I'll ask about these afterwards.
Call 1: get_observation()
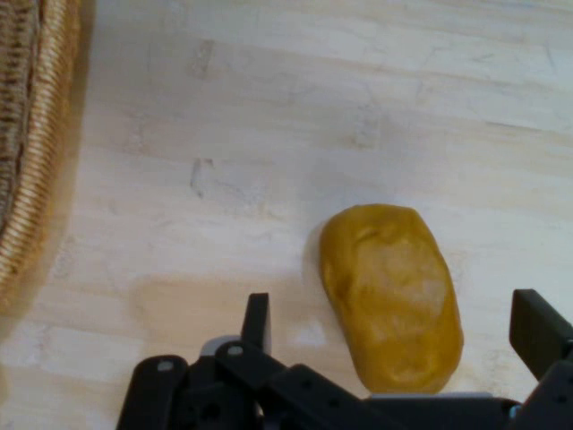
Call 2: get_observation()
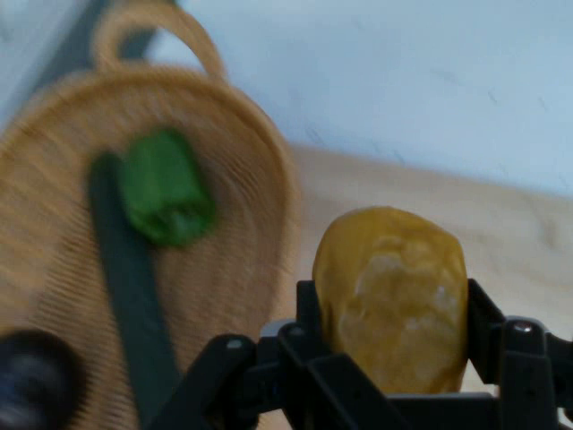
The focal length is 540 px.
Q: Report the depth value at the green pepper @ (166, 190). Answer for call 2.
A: 40.5 cm
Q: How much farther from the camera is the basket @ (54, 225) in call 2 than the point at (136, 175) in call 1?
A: 17.6 cm
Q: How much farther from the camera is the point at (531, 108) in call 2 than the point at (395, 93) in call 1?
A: 15.9 cm
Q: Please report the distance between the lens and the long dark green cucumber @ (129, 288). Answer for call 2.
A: 40.5 cm
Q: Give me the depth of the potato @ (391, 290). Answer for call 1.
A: 23.9 cm
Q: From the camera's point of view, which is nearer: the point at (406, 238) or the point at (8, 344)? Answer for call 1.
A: the point at (406, 238)
